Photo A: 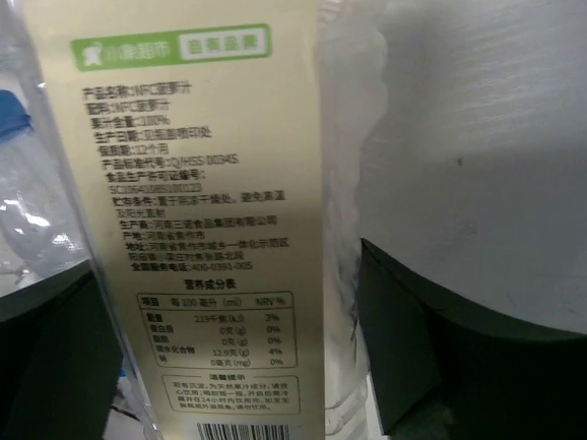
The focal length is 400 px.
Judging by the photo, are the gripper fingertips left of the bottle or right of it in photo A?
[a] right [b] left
a
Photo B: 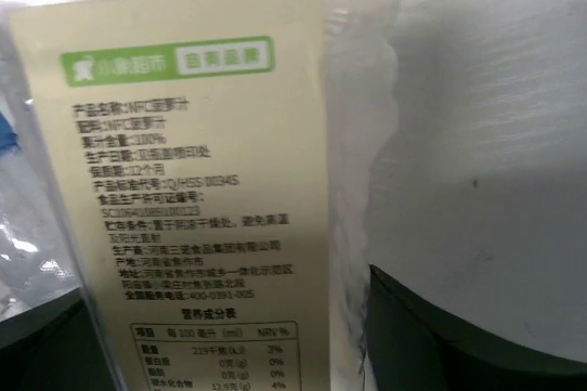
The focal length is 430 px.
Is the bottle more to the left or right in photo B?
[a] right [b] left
b
